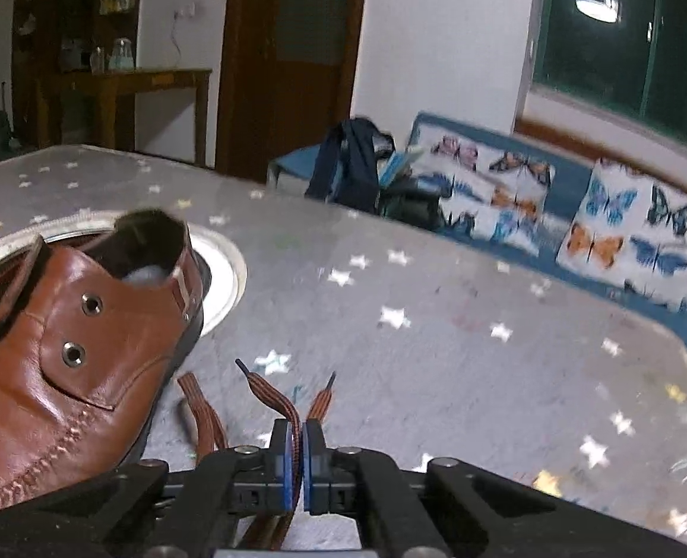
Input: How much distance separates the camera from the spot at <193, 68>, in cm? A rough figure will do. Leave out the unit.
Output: 226
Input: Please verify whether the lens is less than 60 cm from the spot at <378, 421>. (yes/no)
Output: yes
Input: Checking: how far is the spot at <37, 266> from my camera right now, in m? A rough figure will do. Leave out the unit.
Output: 0.18
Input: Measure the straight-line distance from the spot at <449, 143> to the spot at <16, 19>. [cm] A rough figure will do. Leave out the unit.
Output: 437
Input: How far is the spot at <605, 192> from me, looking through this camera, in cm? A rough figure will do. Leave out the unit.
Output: 147
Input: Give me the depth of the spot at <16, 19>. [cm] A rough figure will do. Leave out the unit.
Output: 294
